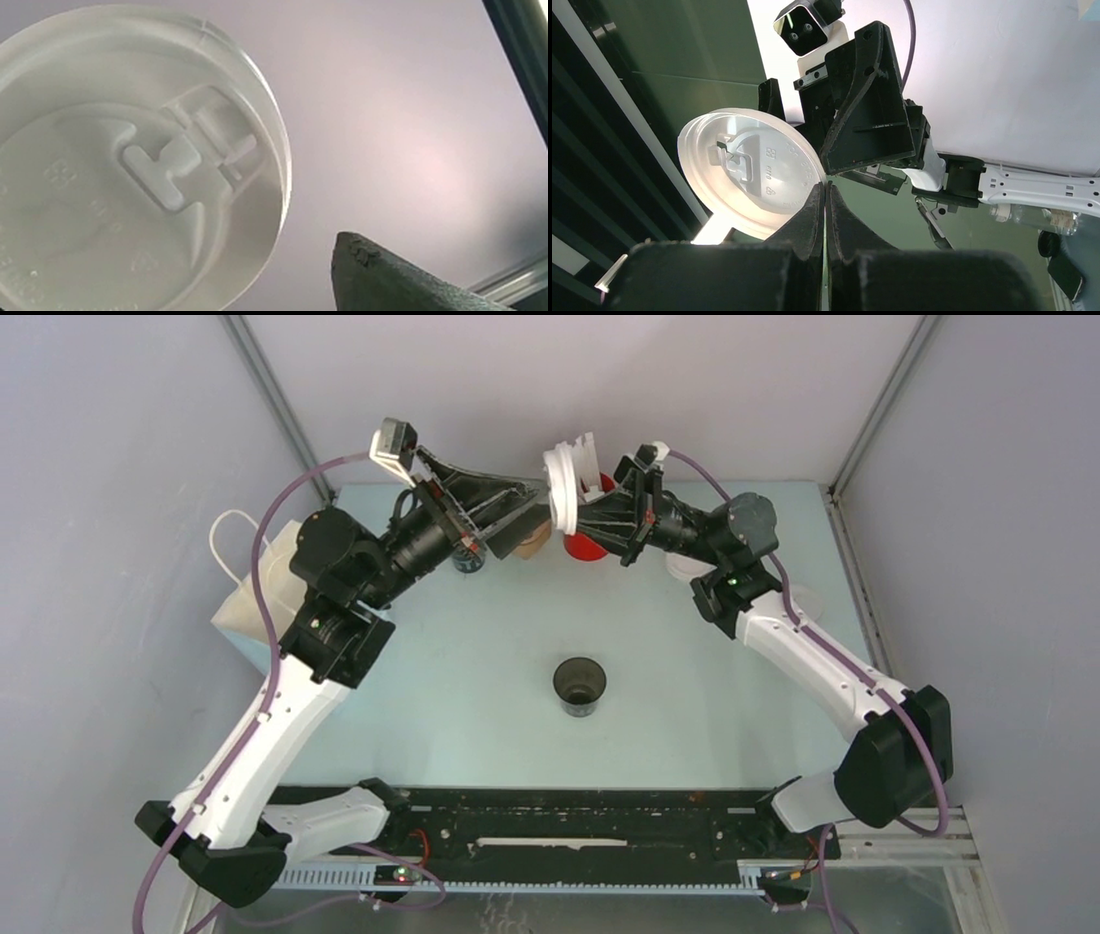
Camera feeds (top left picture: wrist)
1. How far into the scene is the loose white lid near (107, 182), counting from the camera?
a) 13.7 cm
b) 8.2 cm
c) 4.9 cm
a
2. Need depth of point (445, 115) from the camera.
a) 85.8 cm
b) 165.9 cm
a
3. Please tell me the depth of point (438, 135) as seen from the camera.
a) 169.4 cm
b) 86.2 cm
b
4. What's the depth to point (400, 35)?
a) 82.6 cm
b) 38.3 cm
a
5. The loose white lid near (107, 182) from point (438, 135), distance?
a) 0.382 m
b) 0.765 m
b
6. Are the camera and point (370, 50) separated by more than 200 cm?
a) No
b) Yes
a
